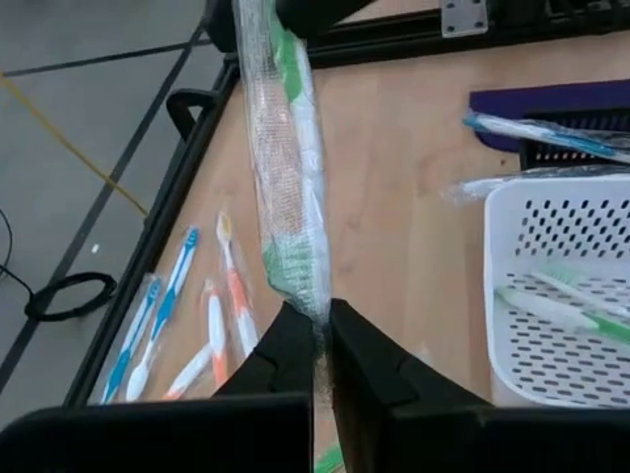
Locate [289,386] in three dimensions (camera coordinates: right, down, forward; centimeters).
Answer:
(-0.4, 2.3, 6.4)

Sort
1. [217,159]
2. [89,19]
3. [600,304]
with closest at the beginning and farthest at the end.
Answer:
[600,304] < [217,159] < [89,19]

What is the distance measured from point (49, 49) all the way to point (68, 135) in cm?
133.1

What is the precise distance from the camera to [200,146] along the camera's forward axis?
0.513 m

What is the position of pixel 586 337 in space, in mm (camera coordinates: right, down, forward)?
(183, 68, 302)

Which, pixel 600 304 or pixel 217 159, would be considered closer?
pixel 600 304

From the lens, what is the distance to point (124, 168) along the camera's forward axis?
6.357 ft

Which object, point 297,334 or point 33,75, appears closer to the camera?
point 297,334

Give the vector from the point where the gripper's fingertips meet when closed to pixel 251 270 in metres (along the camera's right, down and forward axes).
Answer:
(-0.062, 0.012, 0.291)

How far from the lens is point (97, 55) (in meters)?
2.737

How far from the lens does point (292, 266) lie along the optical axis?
106mm

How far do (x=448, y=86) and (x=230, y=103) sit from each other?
0.277m

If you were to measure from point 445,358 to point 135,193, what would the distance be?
175.0cm

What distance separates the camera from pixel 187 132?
57.9cm

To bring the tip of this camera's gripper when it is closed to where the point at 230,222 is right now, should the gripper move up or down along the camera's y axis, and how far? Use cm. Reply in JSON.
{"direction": "up", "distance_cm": 3.5}

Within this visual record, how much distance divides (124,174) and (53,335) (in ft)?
2.628

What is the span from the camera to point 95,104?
93.15 inches

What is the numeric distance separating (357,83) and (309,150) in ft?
1.510

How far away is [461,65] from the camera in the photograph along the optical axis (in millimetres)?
513

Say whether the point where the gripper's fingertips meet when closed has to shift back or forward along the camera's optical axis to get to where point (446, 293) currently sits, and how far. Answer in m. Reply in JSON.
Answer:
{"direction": "forward", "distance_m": 0.239}

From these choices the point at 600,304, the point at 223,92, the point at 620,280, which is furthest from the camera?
the point at 223,92

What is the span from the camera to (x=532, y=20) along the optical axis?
503mm

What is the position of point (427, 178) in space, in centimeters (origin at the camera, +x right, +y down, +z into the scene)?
(10.8, -5.7, 42.4)

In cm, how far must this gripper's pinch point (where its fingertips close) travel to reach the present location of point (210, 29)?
8.2

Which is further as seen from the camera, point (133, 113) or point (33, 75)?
point (33, 75)

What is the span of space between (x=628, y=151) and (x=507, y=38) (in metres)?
0.232

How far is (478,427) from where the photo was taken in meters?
0.038
